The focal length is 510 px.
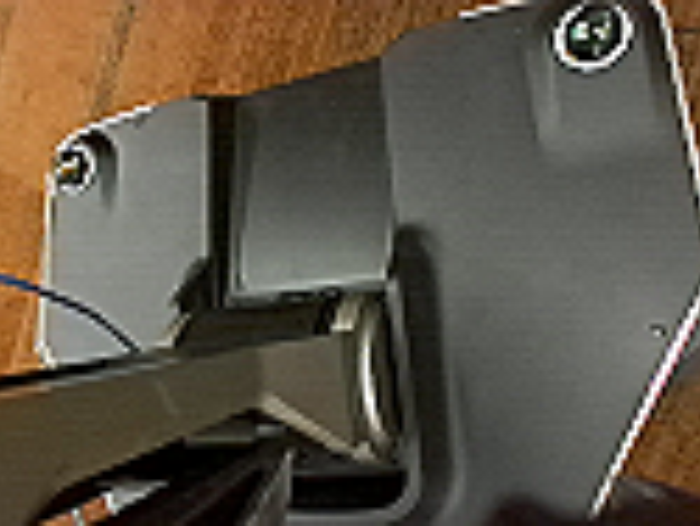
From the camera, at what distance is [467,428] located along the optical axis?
14.52 inches

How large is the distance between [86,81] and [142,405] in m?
0.925

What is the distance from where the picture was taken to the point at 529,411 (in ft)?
1.177

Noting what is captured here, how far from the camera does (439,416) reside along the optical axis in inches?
14.60

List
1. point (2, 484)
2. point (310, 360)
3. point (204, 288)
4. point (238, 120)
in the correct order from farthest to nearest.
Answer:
point (238, 120) → point (204, 288) → point (310, 360) → point (2, 484)

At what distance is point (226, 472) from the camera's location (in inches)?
4.49

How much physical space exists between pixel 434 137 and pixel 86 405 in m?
0.328

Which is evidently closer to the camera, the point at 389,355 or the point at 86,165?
the point at 389,355

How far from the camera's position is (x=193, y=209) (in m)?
0.514

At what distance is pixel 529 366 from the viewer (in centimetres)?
36.4

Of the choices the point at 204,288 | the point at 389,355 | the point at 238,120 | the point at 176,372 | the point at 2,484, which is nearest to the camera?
the point at 2,484

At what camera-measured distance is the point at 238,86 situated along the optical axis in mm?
823

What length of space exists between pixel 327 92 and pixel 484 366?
31.9cm

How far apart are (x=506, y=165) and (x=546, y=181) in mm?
33

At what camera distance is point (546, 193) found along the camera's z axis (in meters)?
0.382

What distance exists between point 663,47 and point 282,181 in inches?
13.64

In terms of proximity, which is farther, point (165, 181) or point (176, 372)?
point (165, 181)

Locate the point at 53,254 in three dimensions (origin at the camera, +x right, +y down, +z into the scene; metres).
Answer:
(-0.332, -0.009, 0.582)

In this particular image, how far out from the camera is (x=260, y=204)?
522mm

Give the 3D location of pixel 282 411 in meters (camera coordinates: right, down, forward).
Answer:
(-0.036, 0.081, 0.276)

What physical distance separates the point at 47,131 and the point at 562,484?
103.6 cm

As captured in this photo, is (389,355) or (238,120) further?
(238,120)

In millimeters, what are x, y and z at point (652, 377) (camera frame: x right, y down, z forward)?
(207, 79, 336)
